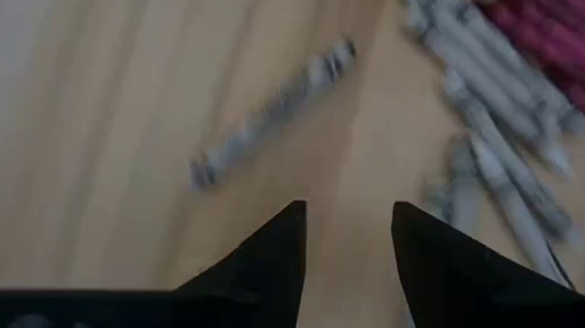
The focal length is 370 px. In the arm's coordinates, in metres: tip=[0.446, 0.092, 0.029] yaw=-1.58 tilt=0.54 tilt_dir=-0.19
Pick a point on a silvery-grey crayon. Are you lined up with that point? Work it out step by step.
Silvery-grey crayon: at (313, 83)
Where the gripper would land: (339, 221)
Error right in the image ≈ -0.009 m
Error up in the image ≈ 0.051 m
Image right, in the arm's axes = (cos(yaw), sin(yaw)) = (cos(-1.58), sin(-1.58)) = (-0.009, -1.000)
Image up, in the arm's axes = (-sin(yaw), cos(yaw)) = (1.000, -0.009)
Move = error right × image right + error up × image up = -0.009 × (-0.009, -1.000) + 0.051 × (1.000, -0.009) = (0.051, 0.009) m
Target = tip + move = (0.446, 0.092) + (0.051, 0.009) = (0.497, 0.101) m
Distance to move = √(0.051² + 0.009²) = 0.052 m
Lined up (within 0.02 m)? 0.052 ≥ 0.02, so no
